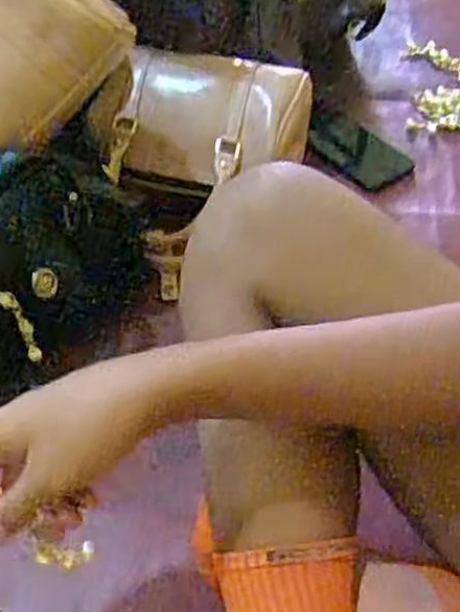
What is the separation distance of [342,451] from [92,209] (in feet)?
1.221

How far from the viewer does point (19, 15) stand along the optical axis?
0.636m

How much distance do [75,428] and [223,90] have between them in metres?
0.535

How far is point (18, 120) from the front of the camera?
2.246 ft

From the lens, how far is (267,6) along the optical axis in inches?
39.16

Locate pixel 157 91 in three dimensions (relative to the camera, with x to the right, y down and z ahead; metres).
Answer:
(-0.073, -0.220, 0.846)

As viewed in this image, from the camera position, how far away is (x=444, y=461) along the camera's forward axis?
1.521 feet

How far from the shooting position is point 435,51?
1.165m

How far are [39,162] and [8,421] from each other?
12.51 inches

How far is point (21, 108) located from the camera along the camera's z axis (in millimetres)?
678

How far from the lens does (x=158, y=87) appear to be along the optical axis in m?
0.843

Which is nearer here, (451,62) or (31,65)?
(31,65)

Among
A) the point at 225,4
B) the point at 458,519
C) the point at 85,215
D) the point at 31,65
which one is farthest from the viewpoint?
the point at 225,4

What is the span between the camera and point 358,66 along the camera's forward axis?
1096mm

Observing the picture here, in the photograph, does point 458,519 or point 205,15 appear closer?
point 458,519

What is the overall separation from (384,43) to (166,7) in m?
0.340

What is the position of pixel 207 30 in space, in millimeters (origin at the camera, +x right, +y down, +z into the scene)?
(-25, -335, 1003)

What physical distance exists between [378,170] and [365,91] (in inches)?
6.76

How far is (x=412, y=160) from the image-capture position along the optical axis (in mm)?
981

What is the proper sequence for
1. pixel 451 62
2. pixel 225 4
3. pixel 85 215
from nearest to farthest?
1. pixel 85 215
2. pixel 225 4
3. pixel 451 62

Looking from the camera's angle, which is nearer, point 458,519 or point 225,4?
point 458,519

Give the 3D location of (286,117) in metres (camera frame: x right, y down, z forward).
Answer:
(0.065, -0.208, 0.892)
